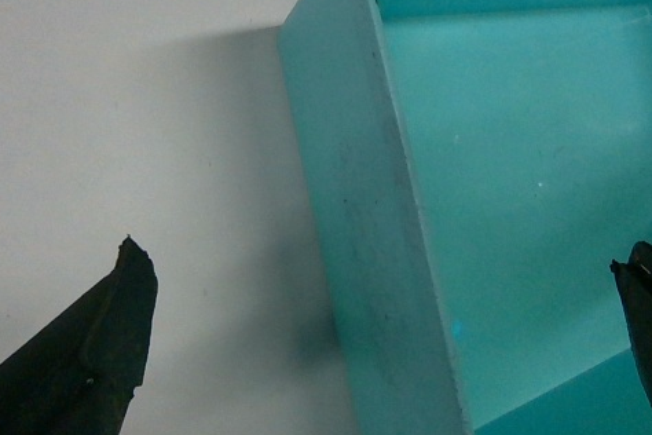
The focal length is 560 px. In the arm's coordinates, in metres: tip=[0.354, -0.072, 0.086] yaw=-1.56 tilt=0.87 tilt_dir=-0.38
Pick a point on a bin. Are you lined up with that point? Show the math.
Bin: pixel (374, 175)
Going straight down, the gripper lands at: (221, 284)
Error right in the picture ≈ 0.034 m
Error up in the picture ≈ 0.035 m
Picture right, in the arm's axes = (cos(yaw), sin(yaw)) = (cos(-1.56), sin(-1.56)) = (0.011, -1.000)
Picture up, in the arm's axes = (-sin(yaw), cos(yaw)) = (1.000, 0.011)
Move = error right × picture right + error up × picture up = 0.034 × (0.011, -1.000) + 0.035 × (1.000, 0.011) = (0.035, -0.034) m
Goal = tip + move = (0.354, -0.072) + (0.035, -0.034) = (0.389, -0.106) m
Distance to move = √(0.035² + (-0.034)²) = 0.049 m
Lined up (within 0.02 m)? 0.049 ≥ 0.02, so no
